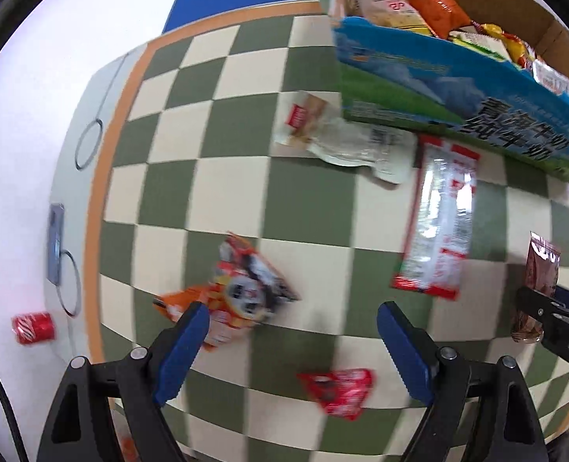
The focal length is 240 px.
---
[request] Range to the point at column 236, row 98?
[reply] about 21.3 cm
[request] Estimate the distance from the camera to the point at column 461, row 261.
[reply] about 15.3 cm
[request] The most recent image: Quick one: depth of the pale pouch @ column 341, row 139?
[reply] about 17.8 cm
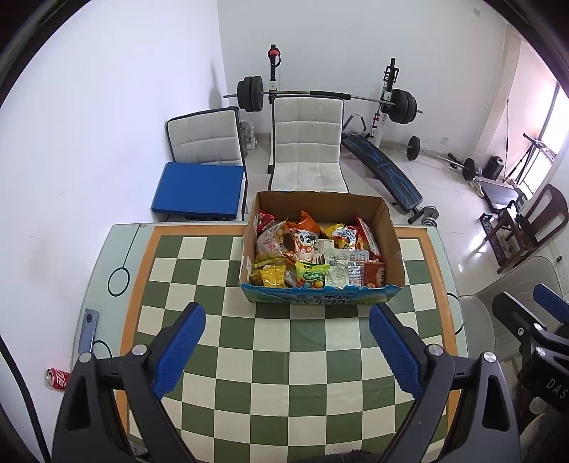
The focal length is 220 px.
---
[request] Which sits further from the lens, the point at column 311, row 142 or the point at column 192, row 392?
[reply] the point at column 311, row 142
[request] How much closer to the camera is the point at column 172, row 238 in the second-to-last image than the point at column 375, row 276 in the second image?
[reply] 25.7 cm
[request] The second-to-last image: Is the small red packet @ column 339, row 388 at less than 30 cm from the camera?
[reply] yes
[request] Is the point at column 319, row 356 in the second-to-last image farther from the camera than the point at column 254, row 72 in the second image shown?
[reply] no
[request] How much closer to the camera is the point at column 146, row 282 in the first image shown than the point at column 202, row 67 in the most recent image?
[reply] 90.5 cm
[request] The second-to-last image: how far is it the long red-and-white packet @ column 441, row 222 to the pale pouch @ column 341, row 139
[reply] about 10.3 cm
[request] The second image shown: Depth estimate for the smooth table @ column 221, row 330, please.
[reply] about 44.9 cm
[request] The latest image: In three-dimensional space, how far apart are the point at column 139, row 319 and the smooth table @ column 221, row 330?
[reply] about 23.5 cm
